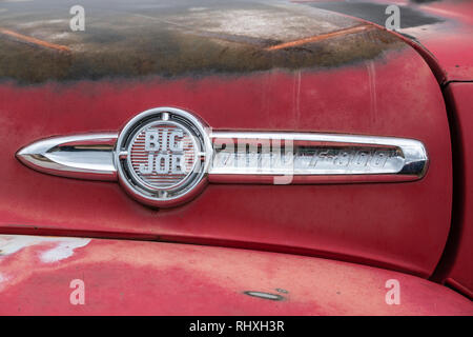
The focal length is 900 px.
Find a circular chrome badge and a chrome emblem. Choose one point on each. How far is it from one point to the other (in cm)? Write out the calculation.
Circular chrome badge: pixel (163, 156), depth ≈ 105.1 cm
Chrome emblem: pixel (221, 158), depth ≈ 105.8 cm
Gap in the image plane ≈ 6.7 cm
Depth gap = 105.8 - 105.1 = 0.7 cm
Distance = √(gap in the image plane² + depth gap²) = √(6.7² + 0.7²) = 6.7 cm
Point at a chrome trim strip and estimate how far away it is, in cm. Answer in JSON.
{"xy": [104, 169], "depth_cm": 106.8}
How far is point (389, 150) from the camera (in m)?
1.060
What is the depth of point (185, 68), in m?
1.083
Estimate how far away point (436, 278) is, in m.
1.069
